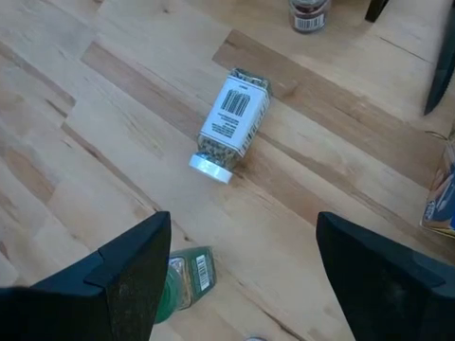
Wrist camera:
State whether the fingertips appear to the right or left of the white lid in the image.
right

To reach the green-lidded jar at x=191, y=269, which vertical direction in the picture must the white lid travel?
down

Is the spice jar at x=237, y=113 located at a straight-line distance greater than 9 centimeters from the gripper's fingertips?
yes

